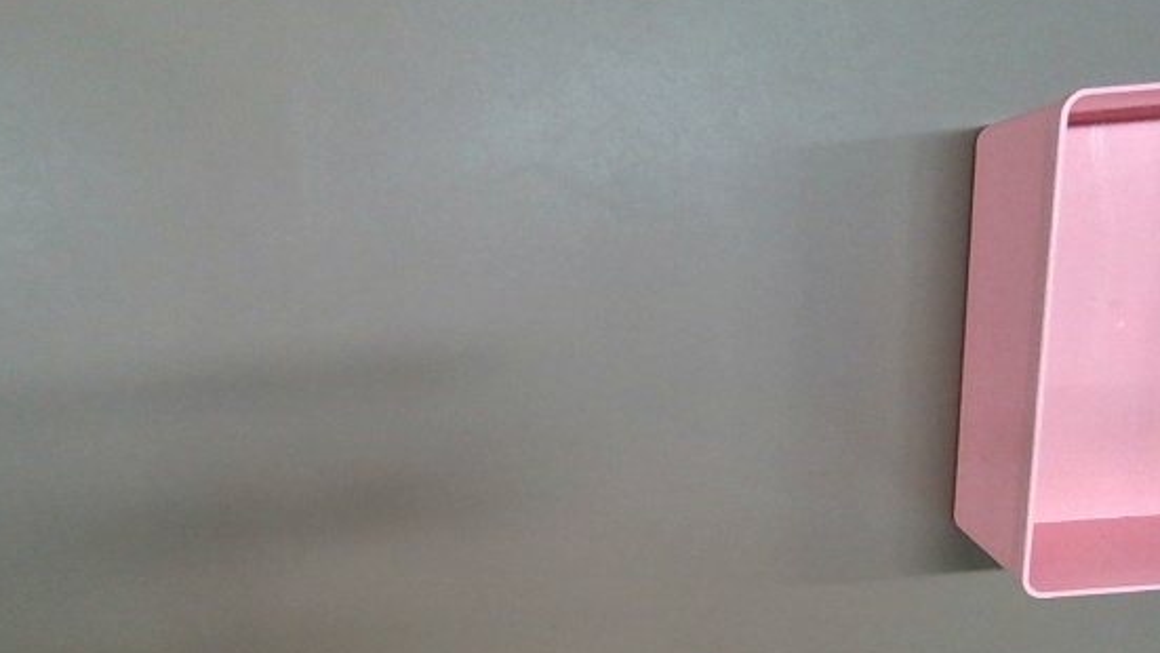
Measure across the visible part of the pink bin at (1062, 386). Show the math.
Actual span ≈ 31.3 cm
Opposite edges: (1058, 104), (1058, 595)
Span in pixels = 595 − 104 = 491 px
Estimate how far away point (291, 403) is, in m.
0.607
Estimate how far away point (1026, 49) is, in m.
0.550
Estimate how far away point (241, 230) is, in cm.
57.8
